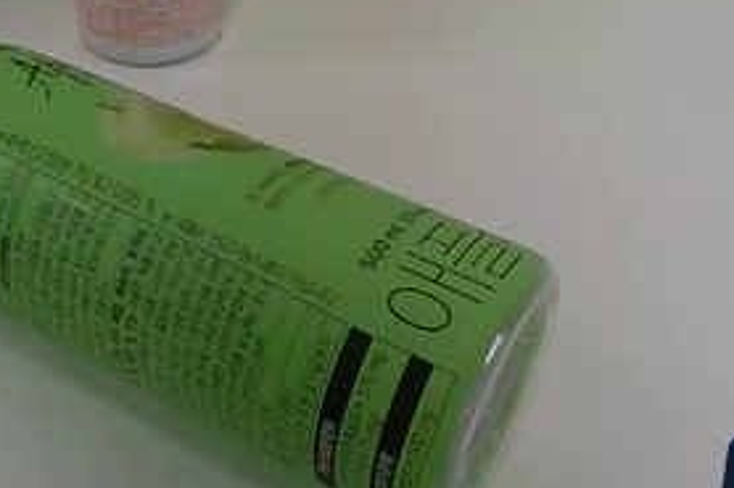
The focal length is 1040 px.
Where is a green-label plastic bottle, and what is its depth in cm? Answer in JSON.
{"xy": [373, 349], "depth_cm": 19.8}
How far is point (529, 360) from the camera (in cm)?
22.7
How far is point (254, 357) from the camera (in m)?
0.207
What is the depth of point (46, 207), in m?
0.227
